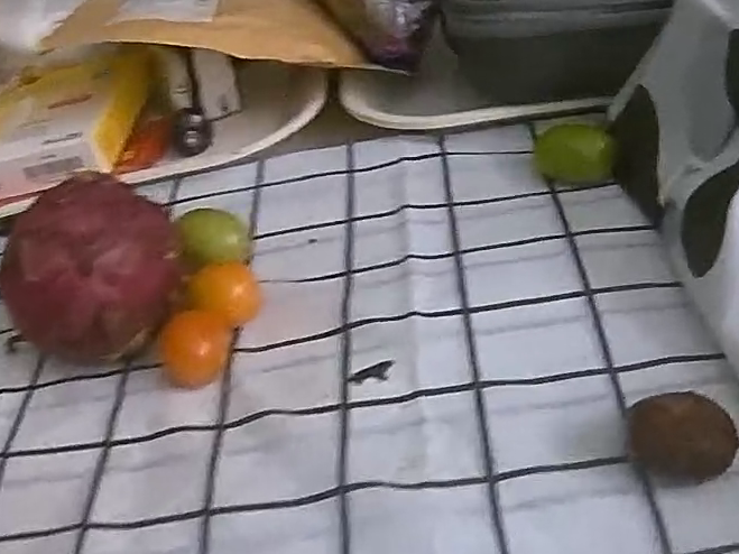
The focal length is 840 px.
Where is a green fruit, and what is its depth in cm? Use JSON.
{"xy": [574, 151], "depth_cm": 36.9}
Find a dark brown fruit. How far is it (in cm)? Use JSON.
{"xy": [680, 435], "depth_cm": 24.7}
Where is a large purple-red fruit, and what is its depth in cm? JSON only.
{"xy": [89, 278], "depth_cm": 28.4}
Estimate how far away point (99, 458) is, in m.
0.288
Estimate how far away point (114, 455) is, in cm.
28.8
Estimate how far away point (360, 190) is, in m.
0.393
